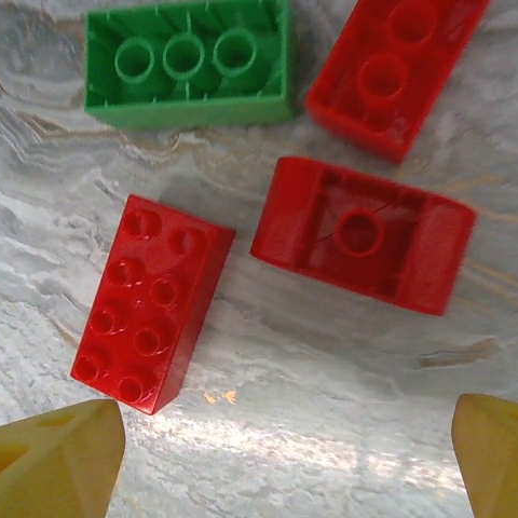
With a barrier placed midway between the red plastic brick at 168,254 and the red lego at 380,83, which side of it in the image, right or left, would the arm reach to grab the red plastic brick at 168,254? left
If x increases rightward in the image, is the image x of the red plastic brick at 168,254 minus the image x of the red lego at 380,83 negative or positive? negative
